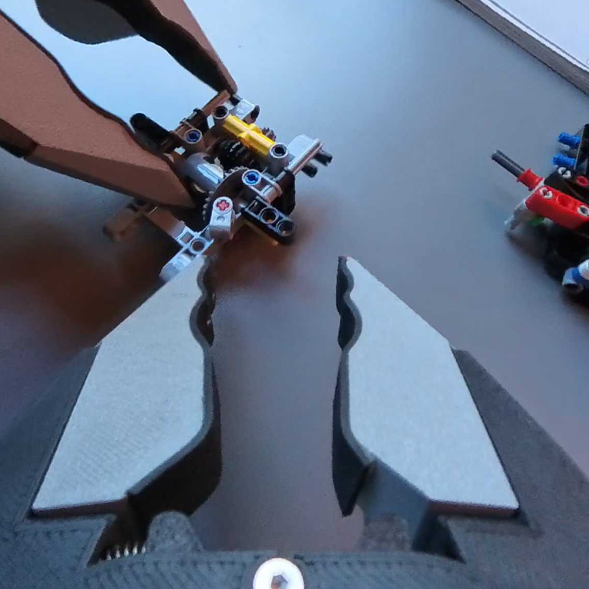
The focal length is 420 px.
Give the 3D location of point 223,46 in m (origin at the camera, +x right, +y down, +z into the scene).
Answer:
(-0.039, -0.132, 0.223)

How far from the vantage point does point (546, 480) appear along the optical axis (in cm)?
6.8

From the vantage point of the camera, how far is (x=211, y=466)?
72 mm

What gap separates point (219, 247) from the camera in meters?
0.167

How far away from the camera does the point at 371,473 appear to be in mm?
69

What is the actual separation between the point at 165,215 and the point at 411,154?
0.403 feet

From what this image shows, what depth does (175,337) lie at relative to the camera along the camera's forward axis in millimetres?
95

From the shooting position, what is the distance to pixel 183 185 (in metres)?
0.163

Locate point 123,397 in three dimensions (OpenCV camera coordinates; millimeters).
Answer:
(-33, 20, 79)

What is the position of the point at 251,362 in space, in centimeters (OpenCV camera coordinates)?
(-1.7, 2.7, 16.1)

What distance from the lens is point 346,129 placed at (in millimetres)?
210

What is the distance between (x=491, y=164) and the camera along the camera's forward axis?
21.1 centimetres

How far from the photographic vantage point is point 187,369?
86 millimetres

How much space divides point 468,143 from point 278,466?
0.179m
